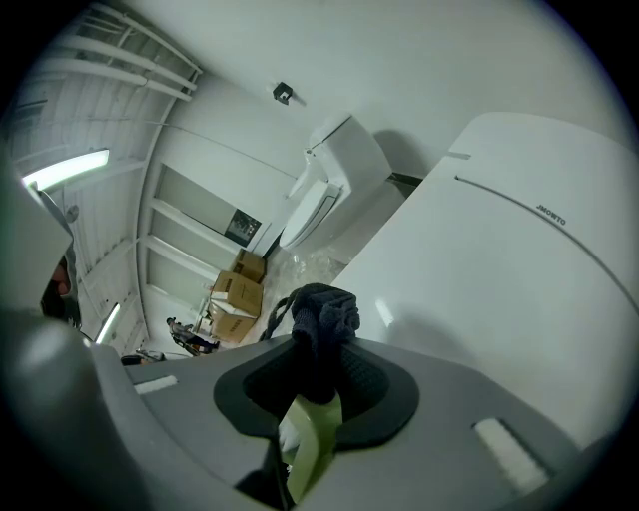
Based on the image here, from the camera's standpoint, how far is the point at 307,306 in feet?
0.329

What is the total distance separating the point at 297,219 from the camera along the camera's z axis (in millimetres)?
822

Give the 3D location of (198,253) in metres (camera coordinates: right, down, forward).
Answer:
(-2.503, -0.123, 2.626)

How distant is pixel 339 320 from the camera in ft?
0.309

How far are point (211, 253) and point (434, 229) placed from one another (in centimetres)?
343.5

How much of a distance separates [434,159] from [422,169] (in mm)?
140

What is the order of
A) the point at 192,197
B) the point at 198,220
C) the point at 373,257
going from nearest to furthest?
the point at 373,257, the point at 192,197, the point at 198,220

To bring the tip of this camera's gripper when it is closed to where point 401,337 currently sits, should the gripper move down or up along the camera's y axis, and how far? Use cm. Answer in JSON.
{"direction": "down", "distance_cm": 3.2}

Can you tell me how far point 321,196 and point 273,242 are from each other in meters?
2.299

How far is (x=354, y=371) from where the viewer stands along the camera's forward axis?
73 mm

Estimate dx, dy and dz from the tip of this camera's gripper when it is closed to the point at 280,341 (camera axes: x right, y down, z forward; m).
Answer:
(-0.017, -0.002, -0.022)

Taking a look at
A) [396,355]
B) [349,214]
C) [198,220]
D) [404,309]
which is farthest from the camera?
[198,220]

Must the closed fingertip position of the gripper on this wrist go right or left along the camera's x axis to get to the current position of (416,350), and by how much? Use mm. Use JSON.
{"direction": "right", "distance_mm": 104}

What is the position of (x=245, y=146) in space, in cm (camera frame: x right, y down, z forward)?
(-108.2, -164.5, 176.5)

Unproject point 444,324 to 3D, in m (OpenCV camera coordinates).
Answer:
(0.119, 0.062, 0.112)

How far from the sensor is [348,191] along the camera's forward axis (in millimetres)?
624

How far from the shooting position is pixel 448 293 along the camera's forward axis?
0.121m

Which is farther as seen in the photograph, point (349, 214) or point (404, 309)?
point (349, 214)

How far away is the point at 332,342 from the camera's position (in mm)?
90

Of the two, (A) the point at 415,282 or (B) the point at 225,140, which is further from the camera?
(B) the point at 225,140

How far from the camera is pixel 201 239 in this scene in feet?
8.110

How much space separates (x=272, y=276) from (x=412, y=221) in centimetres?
210.9

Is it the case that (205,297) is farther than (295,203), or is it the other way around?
(205,297)

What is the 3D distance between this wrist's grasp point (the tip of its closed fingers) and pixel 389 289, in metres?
0.123

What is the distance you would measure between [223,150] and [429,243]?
2.736 meters

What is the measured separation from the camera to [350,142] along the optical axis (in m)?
0.497

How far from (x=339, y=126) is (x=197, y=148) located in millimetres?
2552
